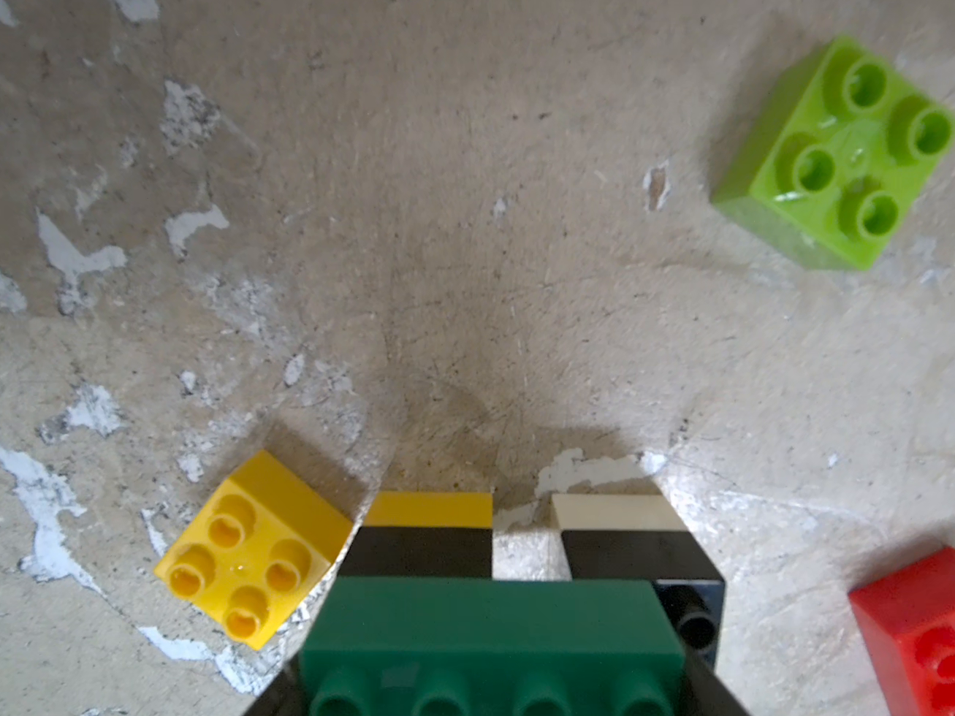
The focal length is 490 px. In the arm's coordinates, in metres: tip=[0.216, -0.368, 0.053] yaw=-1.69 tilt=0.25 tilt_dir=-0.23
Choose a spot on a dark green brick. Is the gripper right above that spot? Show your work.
Dark green brick: pixel (486, 695)
Where the gripper would land: (500, 675)
Offset right in the image ≈ -0.002 m
Offset up in the image ≈ 0.011 m, after correcting for the viewing angle (in raw pixels, the point is below the landing spot)
Image right, in the arm's axes = (cos(yaw), sin(yaw)) = (cos(-1.69), sin(-1.69)) = (-0.119, -0.993)
Image up, in the arm's axes = (-sin(yaw), cos(yaw)) = (0.993, -0.119)
Move = offset right * image right + offset up * image up = -0.002 * (-0.119, -0.993) + 0.011 * (0.993, -0.119) = (0.011, 0.001) m
Target = tip + move = (0.216, -0.368) + (0.011, 0.001) = (0.227, -0.367) m
Length of the move = sqrt(0.011^2 + 0.001^2) = 0.011 m
Lined up (within 0.02 m)? 0.011 < 0.02, so yes
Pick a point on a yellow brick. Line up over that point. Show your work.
Yellow brick: pixel (251, 546)
Where the gripper would land: (500, 675)
Offset right in the image ≈ -0.058 m
Offset up in the image ≈ 0.011 m
Image right, in the arm's axes = (cos(yaw), sin(yaw)) = (cos(-1.69), sin(-1.69)) = (-0.119, -0.993)
Image up, in the arm's axes = (-sin(yaw), cos(yaw)) = (0.993, -0.119)
Move = offset right * image right + offset up * image up = -0.058 * (-0.119, -0.993) + 0.011 * (0.993, -0.119) = (0.018, 0.056) m
Target = tip + move = (0.216, -0.368) + (0.018, 0.056) = (0.234, -0.312) m
Length of the move = sqrt(0.018^2 + 0.056^2) = 0.059 m
Lined up already (within 0.02 m)? 0.059 >= 0.02, so no
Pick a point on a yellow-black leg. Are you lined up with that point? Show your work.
Yellow-black leg: pixel (422, 546)
Where the gripper would land: (500, 675)
Offset right in the image ≈ -0.016 m
Offset up in the image ≈ 0.016 m
Image right, in the arm's axes = (cos(yaw), sin(yaw)) = (cos(-1.69), sin(-1.69)) = (-0.119, -0.993)
Image up, in the arm's axes = (-sin(yaw), cos(yaw)) = (0.993, -0.119)
Move = offset right * image right + offset up * image up = -0.016 * (-0.119, -0.993) + 0.016 * (0.993, -0.119) = (0.018, 0.014) m
Target = tip + move = (0.216, -0.368) + (0.018, 0.014) = (0.234, -0.354) m
Length of the move = sqrt(0.018^2 + 0.014^2) = 0.023 m
Lined up (within 0.02 m)? 0.023 >= 0.02, so no
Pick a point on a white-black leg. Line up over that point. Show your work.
White-black leg: pixel (630, 557)
Where the gripper would land: (500, 675)
Offset right in the image ≈ 0.029 m
Offset up in the image ≈ 0.015 m
Image right, in the arm's axes = (cos(yaw), sin(yaw)) = (cos(-1.69), sin(-1.69)) = (-0.119, -0.993)
Image up, in the arm's axes = (-sin(yaw), cos(yaw)) = (0.993, -0.119)
Move = offset right * image right + offset up * image up = 0.029 * (-0.119, -0.993) + 0.015 * (0.993, -0.119) = (0.011, -0.031) m
Target = tip + move = (0.216, -0.368) + (0.011, -0.031) = (0.227, -0.399) m
Length of the move = sqrt(0.011^2 + (-0.031)^2) = 0.033 m
Lined up already (within 0.02 m)? 0.033 >= 0.02, so no
